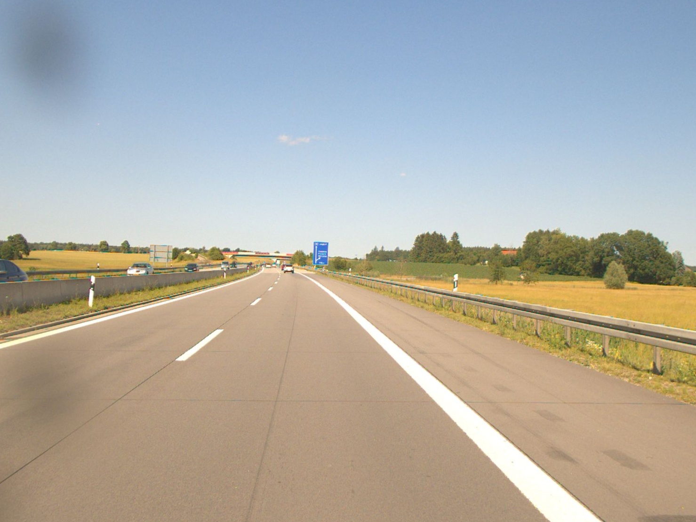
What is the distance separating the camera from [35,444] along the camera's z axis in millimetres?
6422

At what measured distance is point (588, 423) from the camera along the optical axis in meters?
7.57

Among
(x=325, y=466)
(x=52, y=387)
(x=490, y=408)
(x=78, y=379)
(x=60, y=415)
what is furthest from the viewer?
(x=78, y=379)

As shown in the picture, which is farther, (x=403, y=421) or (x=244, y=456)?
(x=403, y=421)

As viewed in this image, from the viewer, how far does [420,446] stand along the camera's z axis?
6468 mm

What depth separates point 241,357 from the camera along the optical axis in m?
12.7

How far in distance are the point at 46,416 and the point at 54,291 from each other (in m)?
17.8

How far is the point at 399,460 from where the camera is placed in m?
6.06

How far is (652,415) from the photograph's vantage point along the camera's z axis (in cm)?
808

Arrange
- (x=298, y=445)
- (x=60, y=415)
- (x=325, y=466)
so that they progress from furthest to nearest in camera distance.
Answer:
1. (x=60, y=415)
2. (x=298, y=445)
3. (x=325, y=466)

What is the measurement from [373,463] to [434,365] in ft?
20.0

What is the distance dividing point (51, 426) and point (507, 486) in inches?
167

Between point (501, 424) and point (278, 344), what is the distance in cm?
804

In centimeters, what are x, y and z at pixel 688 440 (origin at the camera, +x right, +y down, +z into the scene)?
(305, 153, 690)

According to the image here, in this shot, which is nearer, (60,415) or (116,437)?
(116,437)

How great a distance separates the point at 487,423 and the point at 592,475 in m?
1.88

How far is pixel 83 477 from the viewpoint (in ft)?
17.7

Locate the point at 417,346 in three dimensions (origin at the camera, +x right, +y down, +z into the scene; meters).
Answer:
(1.34, 1.57, 14.67)

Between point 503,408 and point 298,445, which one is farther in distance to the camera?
point 503,408

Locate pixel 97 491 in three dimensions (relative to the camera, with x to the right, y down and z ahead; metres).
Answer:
(-1.75, 1.53, 5.25)

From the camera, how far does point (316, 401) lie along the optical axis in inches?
339

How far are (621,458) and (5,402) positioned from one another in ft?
20.9

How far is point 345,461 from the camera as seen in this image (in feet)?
19.7
